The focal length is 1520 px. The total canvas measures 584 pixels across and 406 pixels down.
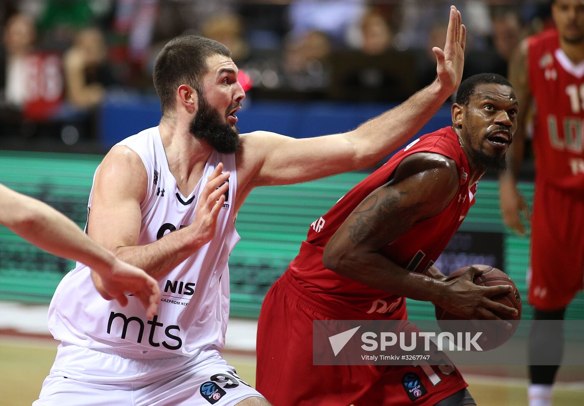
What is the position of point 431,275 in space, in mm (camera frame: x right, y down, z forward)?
(665, 346, 7273)

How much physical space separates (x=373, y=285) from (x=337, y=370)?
671 mm

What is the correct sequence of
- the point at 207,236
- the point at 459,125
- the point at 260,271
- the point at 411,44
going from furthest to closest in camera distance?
1. the point at 411,44
2. the point at 260,271
3. the point at 459,125
4. the point at 207,236

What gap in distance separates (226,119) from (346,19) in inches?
552

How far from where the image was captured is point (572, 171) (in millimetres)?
10250

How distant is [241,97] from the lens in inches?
270

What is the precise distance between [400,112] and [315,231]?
0.79 meters

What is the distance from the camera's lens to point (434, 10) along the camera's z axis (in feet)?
63.6

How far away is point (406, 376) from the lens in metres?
6.74

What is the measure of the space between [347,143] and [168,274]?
1182 mm

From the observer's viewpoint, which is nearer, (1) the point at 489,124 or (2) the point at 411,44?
(1) the point at 489,124

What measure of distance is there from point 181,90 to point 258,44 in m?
14.6

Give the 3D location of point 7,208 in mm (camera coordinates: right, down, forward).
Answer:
(-904, 18, 4832)

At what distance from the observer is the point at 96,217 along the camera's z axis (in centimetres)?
612

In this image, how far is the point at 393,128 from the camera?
6.84 m

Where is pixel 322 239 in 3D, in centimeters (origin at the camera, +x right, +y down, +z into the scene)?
(15, 17, 720)

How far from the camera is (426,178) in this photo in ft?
20.4

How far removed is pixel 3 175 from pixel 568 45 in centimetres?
642

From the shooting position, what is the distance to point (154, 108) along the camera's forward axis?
15914mm

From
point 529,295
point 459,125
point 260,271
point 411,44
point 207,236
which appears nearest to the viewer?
point 207,236

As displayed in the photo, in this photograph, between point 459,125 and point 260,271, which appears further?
point 260,271

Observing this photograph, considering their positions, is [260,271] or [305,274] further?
[260,271]

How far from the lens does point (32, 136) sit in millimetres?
18047
